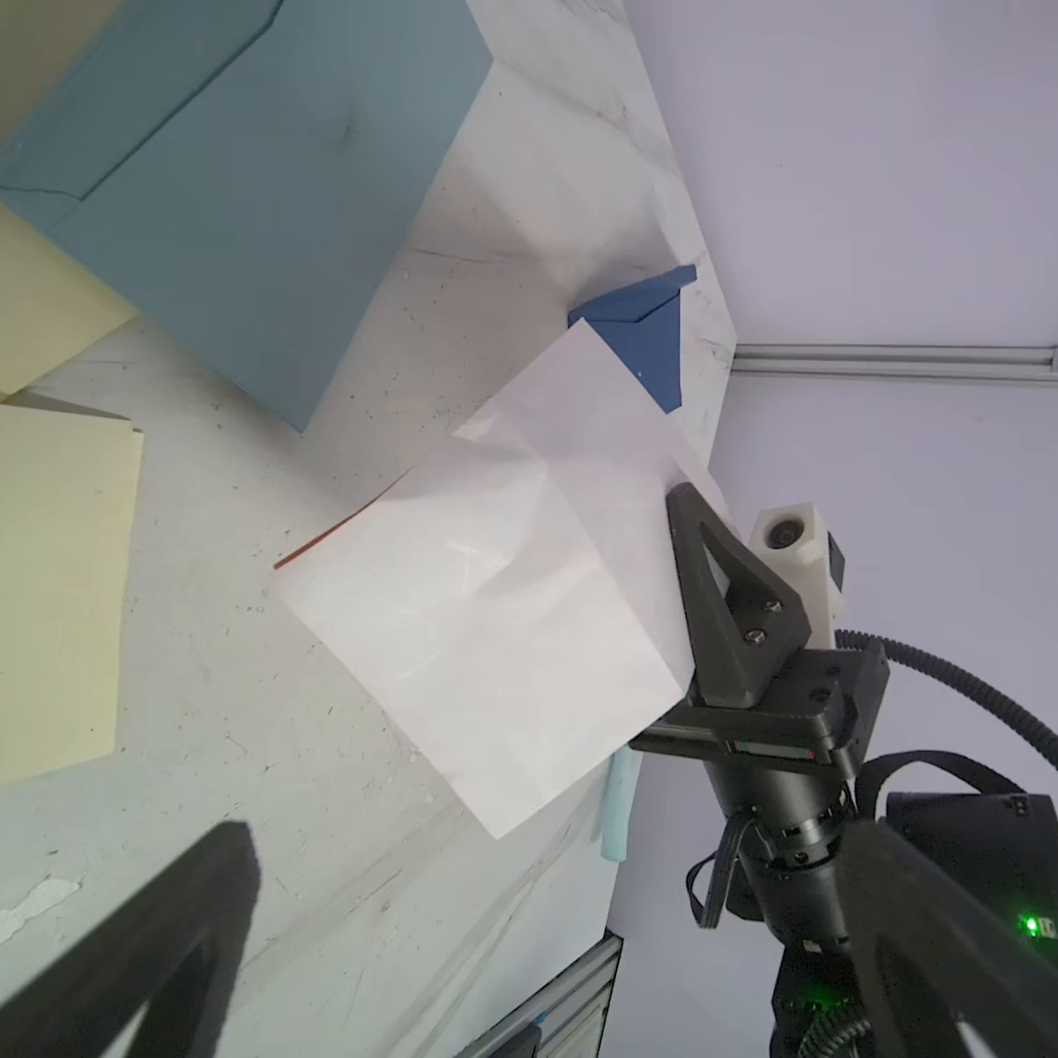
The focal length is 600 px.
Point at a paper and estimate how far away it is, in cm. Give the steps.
Position in the image: (490, 592)
Edges: (428, 452), (649, 723)
Span in pixels = sqrt((649 - 428)**2 + (723 - 452)**2) = 350 px
True span ~ 12.0 cm
Distance from the camera = focal length * true span / span in pixels = 600 * 12.0 / 350 = 20.6 cm
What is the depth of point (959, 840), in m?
0.230
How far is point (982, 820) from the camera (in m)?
0.231
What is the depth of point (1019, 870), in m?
0.217
